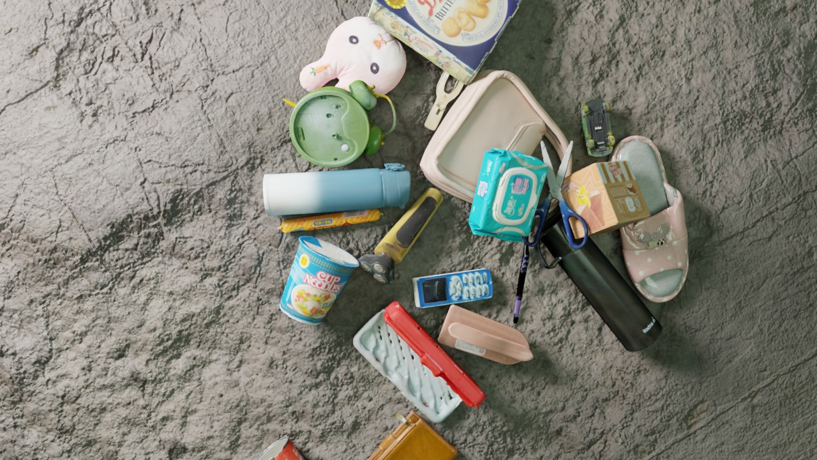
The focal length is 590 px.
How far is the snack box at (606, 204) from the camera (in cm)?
88.9
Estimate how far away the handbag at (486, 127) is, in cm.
90.6
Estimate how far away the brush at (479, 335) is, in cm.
91.5
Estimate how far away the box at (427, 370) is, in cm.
89.5
